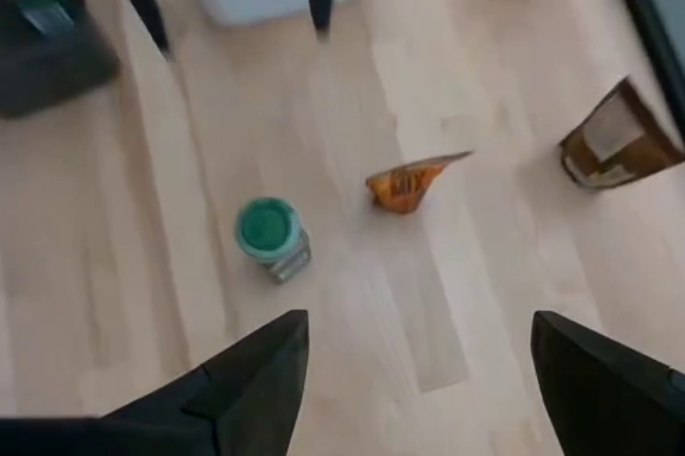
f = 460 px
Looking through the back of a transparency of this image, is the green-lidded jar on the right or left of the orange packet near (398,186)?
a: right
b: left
a: right

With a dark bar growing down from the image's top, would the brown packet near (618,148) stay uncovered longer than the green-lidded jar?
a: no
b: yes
a: no

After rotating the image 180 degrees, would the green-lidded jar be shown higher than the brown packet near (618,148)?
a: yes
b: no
a: yes

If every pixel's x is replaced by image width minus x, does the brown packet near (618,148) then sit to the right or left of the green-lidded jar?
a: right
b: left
b: left

